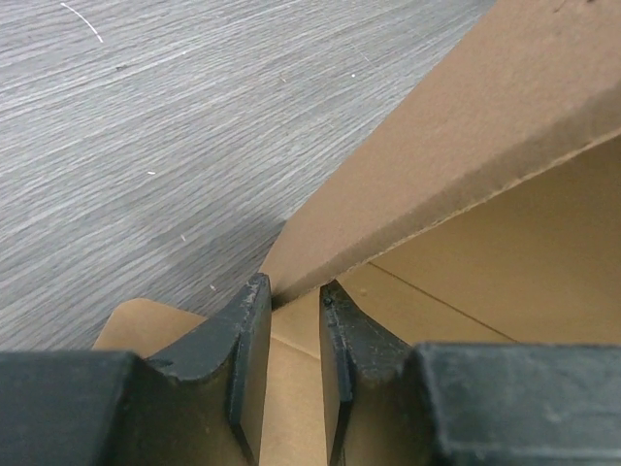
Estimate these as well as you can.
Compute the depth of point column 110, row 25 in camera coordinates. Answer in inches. About 8.6 in
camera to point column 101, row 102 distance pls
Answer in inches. About 7.9 in
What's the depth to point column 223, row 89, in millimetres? About 234 mm
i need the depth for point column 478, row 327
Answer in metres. About 0.230 m
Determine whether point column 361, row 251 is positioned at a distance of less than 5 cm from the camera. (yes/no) No
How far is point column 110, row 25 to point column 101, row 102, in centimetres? About 5.0 cm
